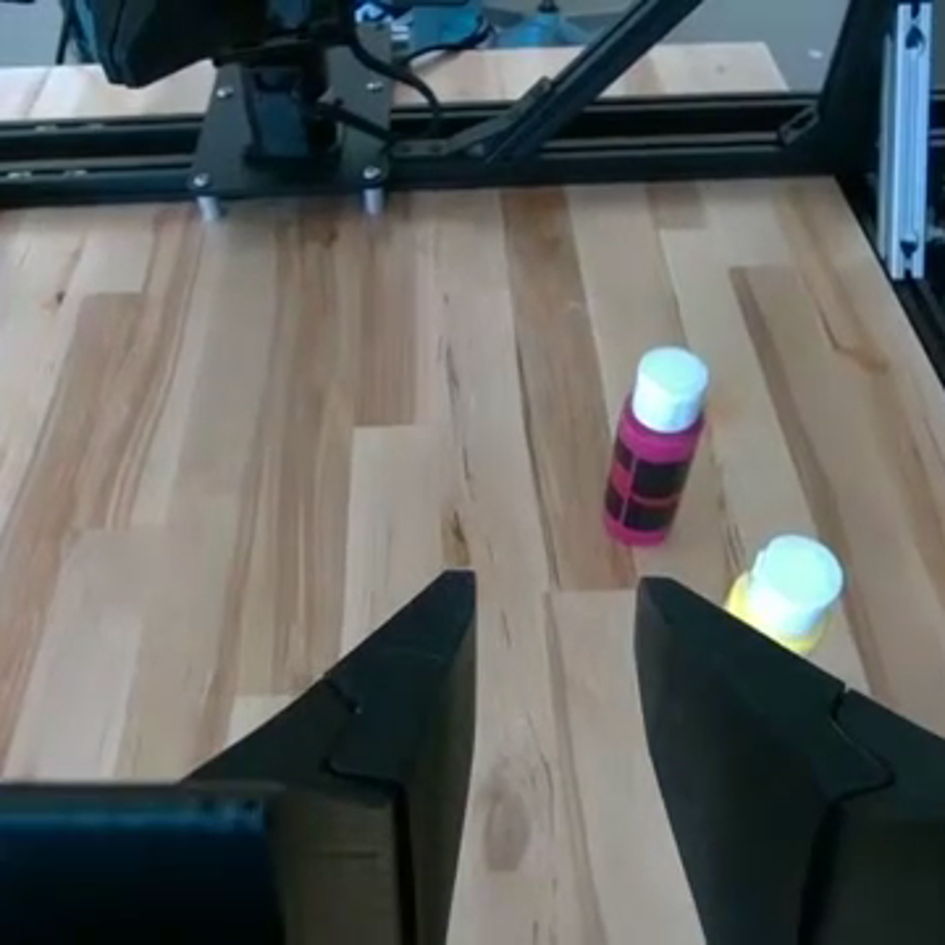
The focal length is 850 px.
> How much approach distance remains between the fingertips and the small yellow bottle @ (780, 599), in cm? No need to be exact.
Around 15 centimeters forward.
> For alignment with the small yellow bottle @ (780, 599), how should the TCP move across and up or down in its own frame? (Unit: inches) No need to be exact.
Shift 3 inches right and 3 inches down.
